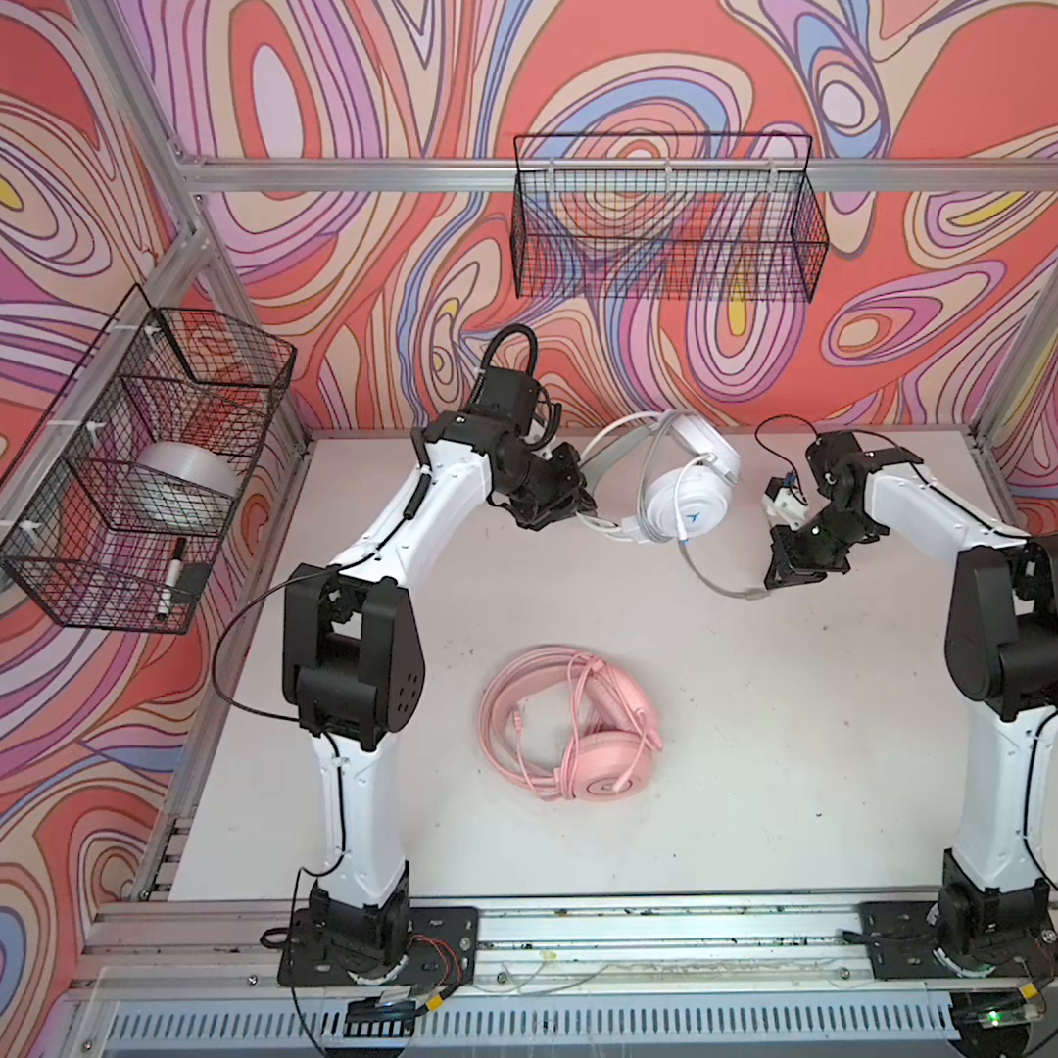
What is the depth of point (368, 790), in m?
0.578
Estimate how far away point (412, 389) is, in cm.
120.8
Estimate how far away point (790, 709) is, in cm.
92.0
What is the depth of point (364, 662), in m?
0.529
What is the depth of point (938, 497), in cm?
68.1
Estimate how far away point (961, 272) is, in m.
1.076
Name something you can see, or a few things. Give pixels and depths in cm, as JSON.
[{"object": "pink headphones", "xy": [615, 748], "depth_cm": 79.4}, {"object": "grey tape roll", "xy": [204, 469], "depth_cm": 75.1}]
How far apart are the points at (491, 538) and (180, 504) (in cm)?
44.7
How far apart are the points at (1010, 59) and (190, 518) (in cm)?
106.7
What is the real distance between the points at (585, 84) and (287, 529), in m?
0.760
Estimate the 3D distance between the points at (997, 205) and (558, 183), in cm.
60.9
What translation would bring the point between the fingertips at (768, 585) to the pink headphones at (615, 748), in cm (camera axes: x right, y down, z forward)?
-21.2, 15.9, -19.3
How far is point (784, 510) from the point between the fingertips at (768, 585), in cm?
10.9
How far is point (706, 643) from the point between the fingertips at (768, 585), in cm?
11.6
